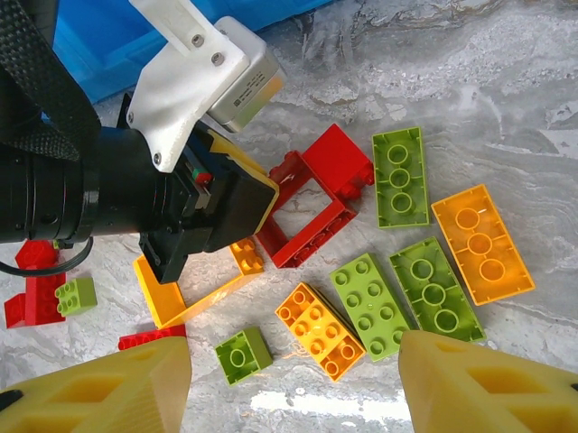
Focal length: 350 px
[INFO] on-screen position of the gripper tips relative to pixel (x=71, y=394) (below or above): Above
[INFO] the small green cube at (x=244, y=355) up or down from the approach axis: Down
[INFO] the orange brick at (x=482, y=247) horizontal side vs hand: Right
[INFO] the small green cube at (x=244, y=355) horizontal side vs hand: Left
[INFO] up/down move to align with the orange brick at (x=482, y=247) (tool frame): Down: 3.0 cm
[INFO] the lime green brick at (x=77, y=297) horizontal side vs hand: Left
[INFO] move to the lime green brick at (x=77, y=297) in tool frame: Left: 21.7 cm, down: 15.4 cm, forward: 21.9 cm
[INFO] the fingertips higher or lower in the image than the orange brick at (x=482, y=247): Lower
